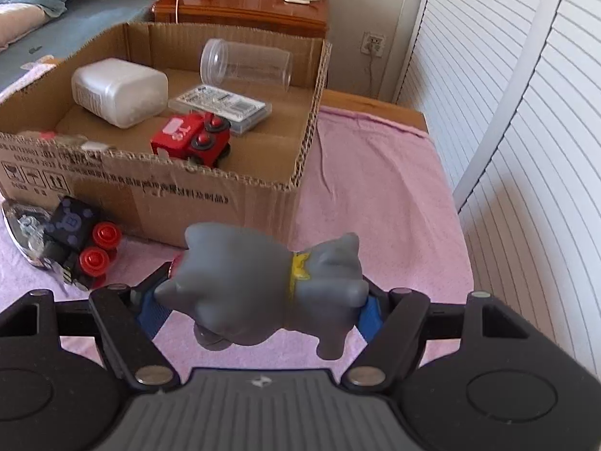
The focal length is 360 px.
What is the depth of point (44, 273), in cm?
21.8
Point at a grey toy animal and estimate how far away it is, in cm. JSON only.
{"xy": [242, 287], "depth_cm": 10.6}
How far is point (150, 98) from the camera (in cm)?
31.4
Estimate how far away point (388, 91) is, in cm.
132.4
